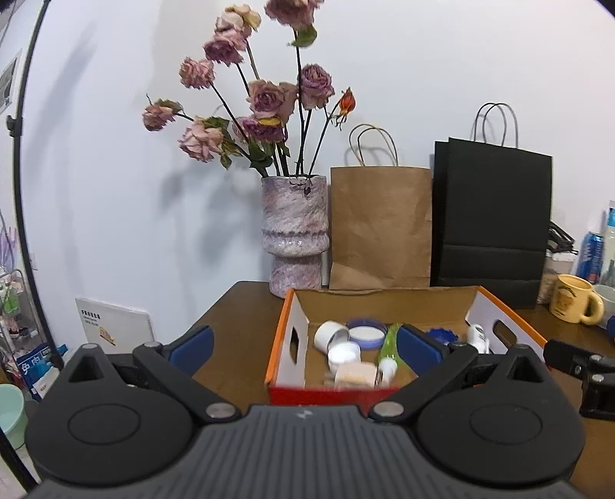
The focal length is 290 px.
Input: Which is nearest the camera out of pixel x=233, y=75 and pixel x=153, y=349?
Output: Pixel x=153, y=349
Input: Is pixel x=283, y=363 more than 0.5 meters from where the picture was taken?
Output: No
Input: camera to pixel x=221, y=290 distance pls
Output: 0.73 meters
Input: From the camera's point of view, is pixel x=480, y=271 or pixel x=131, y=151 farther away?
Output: Pixel x=131, y=151
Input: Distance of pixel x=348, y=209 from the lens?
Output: 0.57 meters
